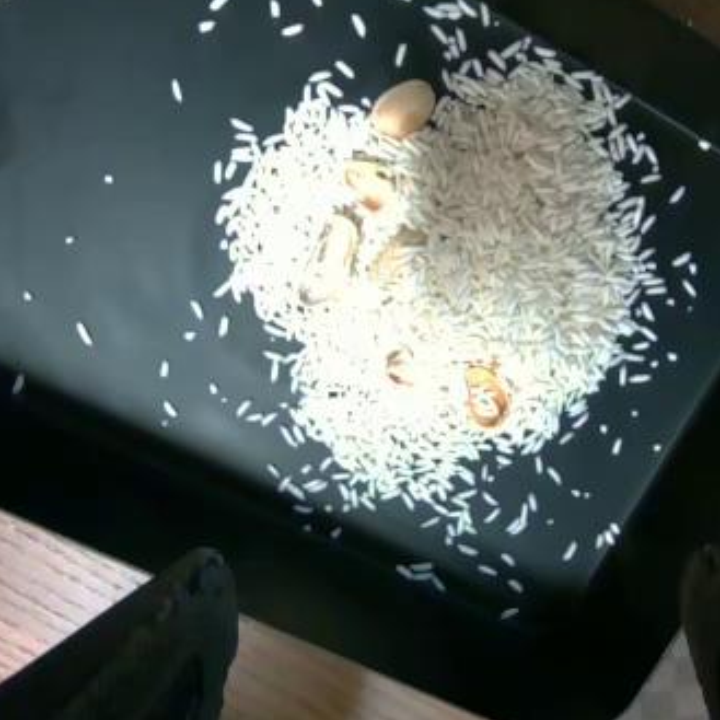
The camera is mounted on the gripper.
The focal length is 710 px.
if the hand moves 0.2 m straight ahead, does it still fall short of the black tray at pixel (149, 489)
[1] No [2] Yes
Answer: [1] No
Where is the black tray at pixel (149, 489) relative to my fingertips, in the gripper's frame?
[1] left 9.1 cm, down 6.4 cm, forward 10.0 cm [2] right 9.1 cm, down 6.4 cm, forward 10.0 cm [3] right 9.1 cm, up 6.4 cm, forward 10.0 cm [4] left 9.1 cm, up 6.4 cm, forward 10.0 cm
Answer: [1] left 9.1 cm, down 6.4 cm, forward 10.0 cm
